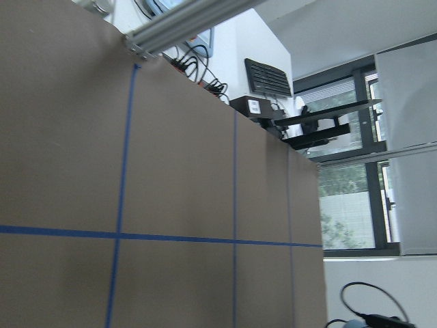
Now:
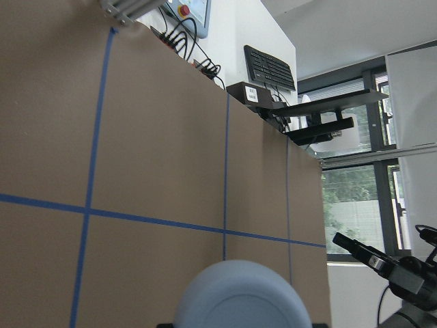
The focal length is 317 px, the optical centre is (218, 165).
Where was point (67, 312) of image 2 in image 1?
out of view
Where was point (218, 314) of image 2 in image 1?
out of view
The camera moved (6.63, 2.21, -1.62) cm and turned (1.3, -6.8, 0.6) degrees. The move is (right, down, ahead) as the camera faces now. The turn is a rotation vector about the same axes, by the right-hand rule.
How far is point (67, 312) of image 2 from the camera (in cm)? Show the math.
In image 1: out of view, so can't triangulate
Depth by eye ~ 45.9 cm
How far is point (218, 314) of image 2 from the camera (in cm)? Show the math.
In image 1: out of view, so can't triangulate
Depth by eye ~ 15.3 cm
